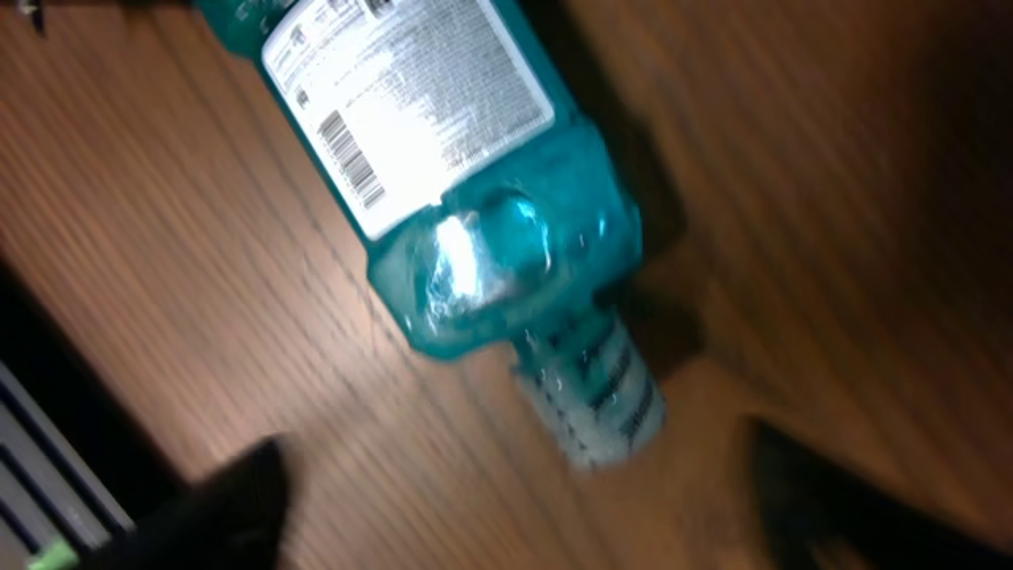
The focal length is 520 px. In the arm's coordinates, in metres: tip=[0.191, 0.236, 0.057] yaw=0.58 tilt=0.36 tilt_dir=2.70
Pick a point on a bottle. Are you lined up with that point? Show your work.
Bottle: at (455, 148)
Spot straight below the gripper: (544, 367)
Gap right in the picture ≈ -0.016 m
Gap up in the picture ≈ 0.062 m
Picture right, in the arm's axes = (cos(yaw), sin(yaw)) = (cos(0.58), sin(0.58)) = (0.836, 0.548)
Picture up, in the arm's axes = (-sin(yaw), cos(yaw)) = (-0.548, 0.836)
Move = gap right × picture right + gap up × picture up = -0.016 × (0.836, 0.548) + 0.062 × (-0.548, 0.836) = (-0.047, 0.043) m
Target = tip + move = (0.191, 0.236) + (-0.047, 0.043) = (0.144, 0.279) m
Length of the move = √((-0.047)² + 0.043²) = 0.064 m
Lined up (within 0.02 m)? 0.064 ≥ 0.02, so no
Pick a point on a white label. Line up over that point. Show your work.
White label: at (409, 87)
Spot straight below the gripper: (544, 367)
Gap right in the picture ≈ -0.027 m
Gap up in the picture ≈ 0.076 m
Picture right, in the arm's axes = (cos(yaw), sin(yaw)) = (cos(0.58), sin(0.58)) = (0.836, 0.548)
Picture up, in the arm's axes = (-sin(yaw), cos(yaw)) = (-0.548, 0.836)
Move = gap right × picture right + gap up × picture up = -0.027 × (0.836, 0.548) + 0.076 × (-0.548, 0.836) = (-0.064, 0.049) m
Target = tip + move = (0.191, 0.236) + (-0.064, 0.049) = (0.127, 0.285) m
Length of the move = √((-0.064)² + 0.049²) = 0.081 m
Lined up to begin with (within 0.02 m)? 0.081 ≥ 0.02, so no
